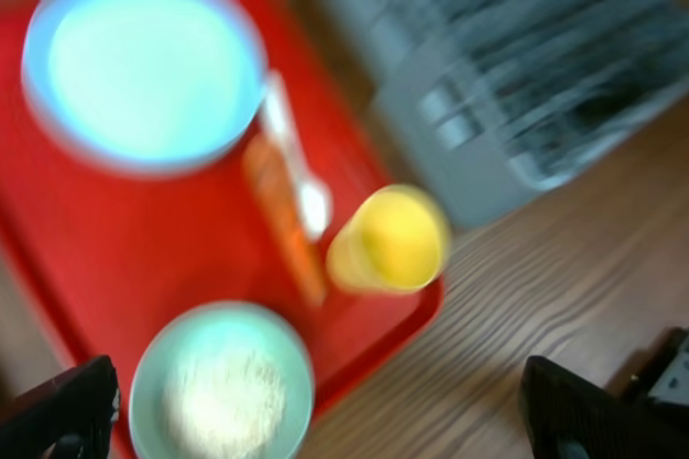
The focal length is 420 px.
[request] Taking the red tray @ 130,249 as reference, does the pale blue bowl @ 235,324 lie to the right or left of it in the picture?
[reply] Right
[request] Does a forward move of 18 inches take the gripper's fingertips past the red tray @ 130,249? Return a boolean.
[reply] True
